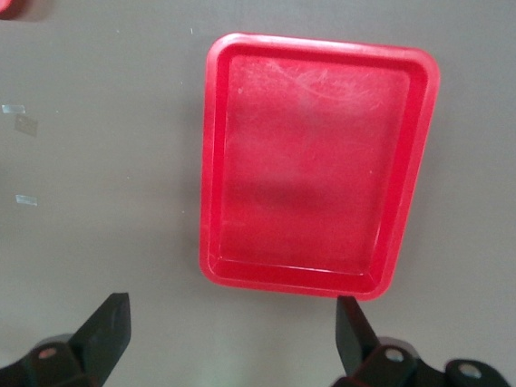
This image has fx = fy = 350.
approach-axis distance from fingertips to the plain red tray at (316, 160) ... 30 cm
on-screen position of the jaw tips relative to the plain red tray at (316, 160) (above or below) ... Below
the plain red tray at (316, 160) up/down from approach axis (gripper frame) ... 4 cm up
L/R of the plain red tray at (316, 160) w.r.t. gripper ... Right
